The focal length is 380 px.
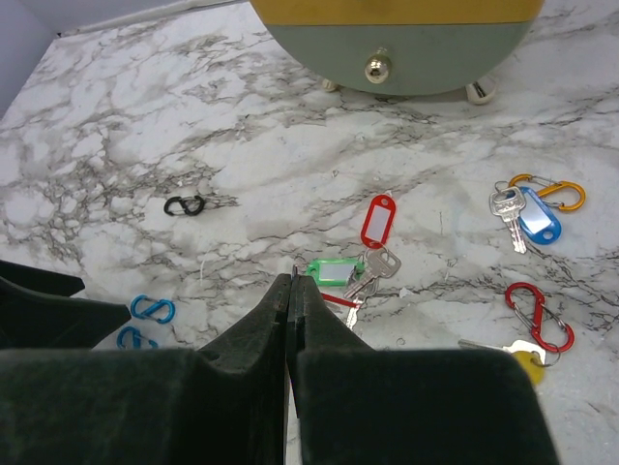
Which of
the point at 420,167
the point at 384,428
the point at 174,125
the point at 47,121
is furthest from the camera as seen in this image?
the point at 47,121

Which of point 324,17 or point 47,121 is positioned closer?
point 324,17

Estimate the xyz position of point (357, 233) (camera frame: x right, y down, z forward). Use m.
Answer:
(0.040, 0.000, 0.329)

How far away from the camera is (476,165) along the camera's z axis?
317 millimetres

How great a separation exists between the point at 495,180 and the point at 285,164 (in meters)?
0.196

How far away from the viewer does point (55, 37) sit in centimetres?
75.8

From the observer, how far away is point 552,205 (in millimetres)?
280

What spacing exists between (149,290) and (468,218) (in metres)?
0.307

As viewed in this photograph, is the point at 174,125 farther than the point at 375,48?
Yes

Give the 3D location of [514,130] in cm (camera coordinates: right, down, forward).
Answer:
(17.1, -8.8, 31.9)

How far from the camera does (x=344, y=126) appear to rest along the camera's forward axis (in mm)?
383

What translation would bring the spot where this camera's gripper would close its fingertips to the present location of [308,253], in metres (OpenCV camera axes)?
(0.004, -0.002, 0.188)

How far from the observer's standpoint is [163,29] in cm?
59.3

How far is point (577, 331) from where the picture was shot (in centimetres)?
24.4

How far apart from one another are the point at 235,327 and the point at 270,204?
0.945 ft

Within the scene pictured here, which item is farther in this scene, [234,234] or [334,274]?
[234,234]

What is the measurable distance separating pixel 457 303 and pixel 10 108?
793mm

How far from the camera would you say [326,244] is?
33.4 centimetres

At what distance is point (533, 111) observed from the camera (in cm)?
31.9

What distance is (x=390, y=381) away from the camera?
0.032 m

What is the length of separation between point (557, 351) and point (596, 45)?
10.56 inches

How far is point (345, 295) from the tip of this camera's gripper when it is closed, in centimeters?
16.5

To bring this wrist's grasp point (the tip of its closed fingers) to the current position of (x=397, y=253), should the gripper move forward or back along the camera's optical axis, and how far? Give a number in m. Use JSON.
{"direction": "forward", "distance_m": 0.160}

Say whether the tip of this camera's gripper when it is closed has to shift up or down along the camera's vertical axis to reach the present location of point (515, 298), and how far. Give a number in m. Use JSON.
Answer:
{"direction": "down", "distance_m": 0.027}

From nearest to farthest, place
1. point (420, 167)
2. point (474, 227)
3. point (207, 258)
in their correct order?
point (474, 227)
point (420, 167)
point (207, 258)

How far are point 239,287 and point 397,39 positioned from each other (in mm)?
245

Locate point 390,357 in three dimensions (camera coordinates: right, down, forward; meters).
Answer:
(0.007, 0.011, 0.034)
